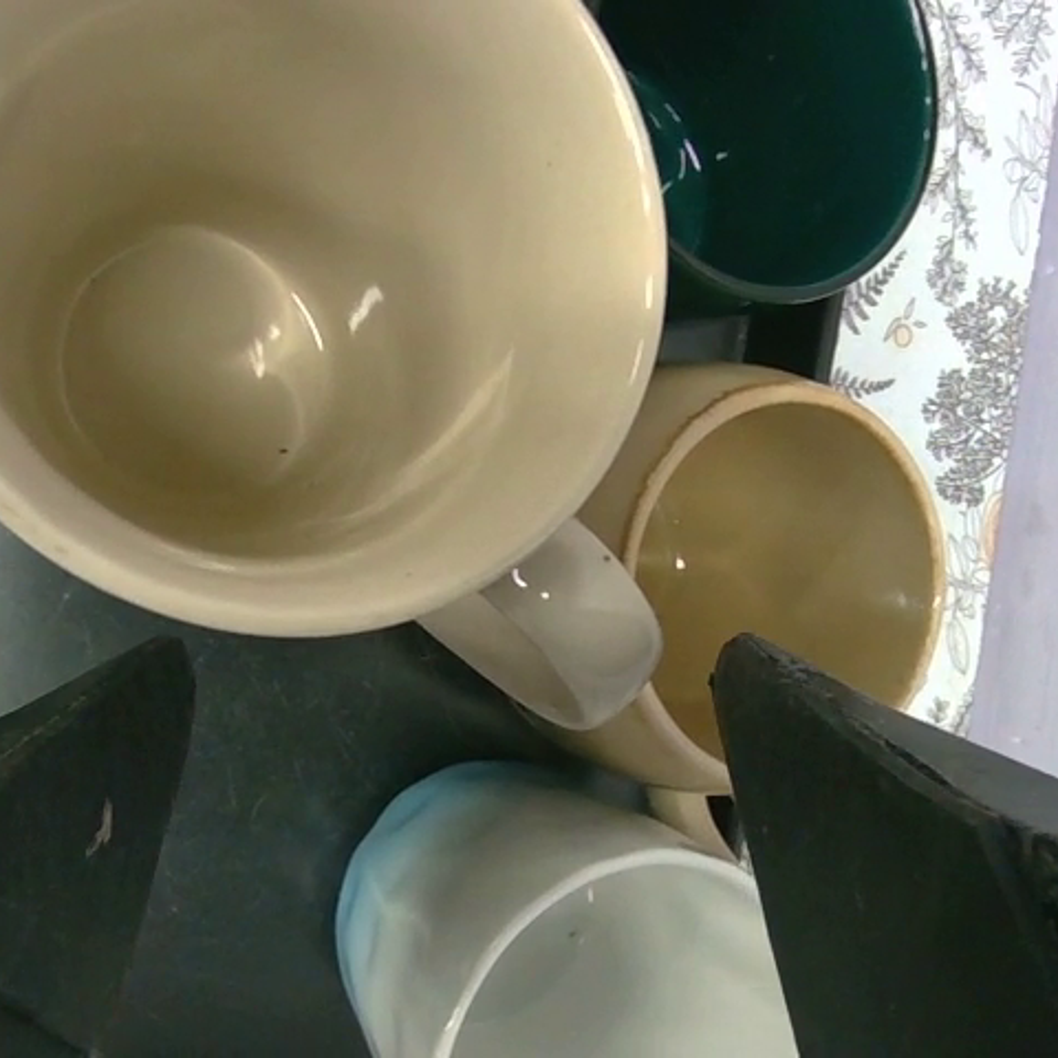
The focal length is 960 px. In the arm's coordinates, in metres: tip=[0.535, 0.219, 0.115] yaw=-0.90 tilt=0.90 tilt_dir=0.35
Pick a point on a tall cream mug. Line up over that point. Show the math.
Tall cream mug: pixel (761, 508)
Going straight down, the gripper lands at: (305, 595)
Gap right in the picture ≈ 0.114 m
Gap up in the picture ≈ 0.022 m
Picture right, in the arm's axes = (cos(yaw), sin(yaw)) = (cos(-0.90), sin(-0.90)) = (0.622, -0.783)
Picture up, in the arm's axes = (-sin(yaw), cos(yaw)) = (0.783, 0.622)
Move = gap right × picture right + gap up × picture up = 0.114 × (0.622, -0.783) + 0.022 × (0.783, 0.622) = (0.088, -0.076) m
Goal = tip + move = (0.535, 0.219) + (0.088, -0.076) = (0.623, 0.143) m
Length of the move = √(0.088² + (-0.076)²) = 0.116 m
Already lined up (within 0.02 m)? 0.116 ≥ 0.02, so no
